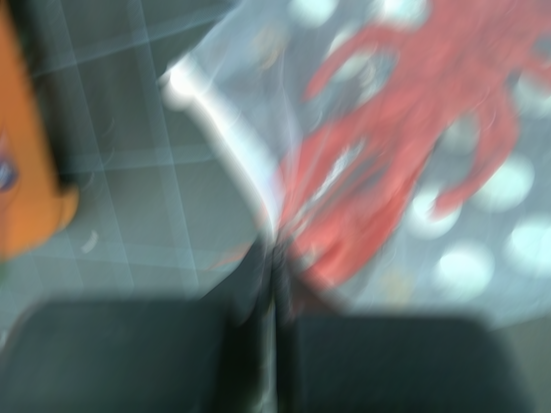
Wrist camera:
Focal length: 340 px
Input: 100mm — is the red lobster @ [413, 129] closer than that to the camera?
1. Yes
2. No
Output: 2
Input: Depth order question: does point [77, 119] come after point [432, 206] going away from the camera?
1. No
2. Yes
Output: 2
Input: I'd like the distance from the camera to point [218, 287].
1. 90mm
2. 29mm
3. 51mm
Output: 1
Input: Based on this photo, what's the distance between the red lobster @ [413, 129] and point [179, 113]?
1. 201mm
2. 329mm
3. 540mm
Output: 1
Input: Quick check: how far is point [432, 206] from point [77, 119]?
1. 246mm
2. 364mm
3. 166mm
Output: 2
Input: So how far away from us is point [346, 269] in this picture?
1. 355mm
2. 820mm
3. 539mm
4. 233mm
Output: 4
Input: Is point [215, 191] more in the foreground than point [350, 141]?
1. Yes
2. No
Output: 2
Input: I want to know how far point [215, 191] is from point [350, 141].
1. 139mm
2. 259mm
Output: 1
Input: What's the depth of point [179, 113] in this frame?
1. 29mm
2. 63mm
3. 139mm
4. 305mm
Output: 4
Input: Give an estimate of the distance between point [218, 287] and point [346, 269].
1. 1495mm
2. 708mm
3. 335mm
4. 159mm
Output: 4
